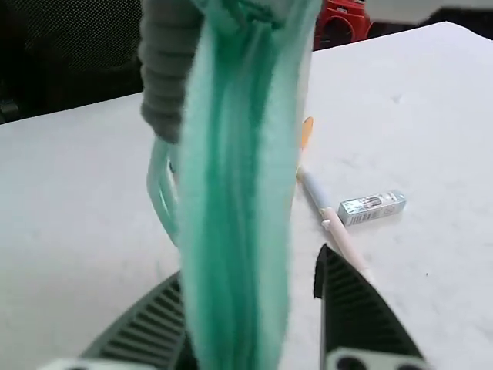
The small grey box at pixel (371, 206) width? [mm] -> 21 mm
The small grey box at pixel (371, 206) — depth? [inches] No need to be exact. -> 12 in
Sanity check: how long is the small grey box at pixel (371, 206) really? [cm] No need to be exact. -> 6 cm
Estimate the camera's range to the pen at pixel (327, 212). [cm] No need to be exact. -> 31 cm
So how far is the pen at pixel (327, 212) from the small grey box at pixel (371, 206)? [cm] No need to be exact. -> 4 cm
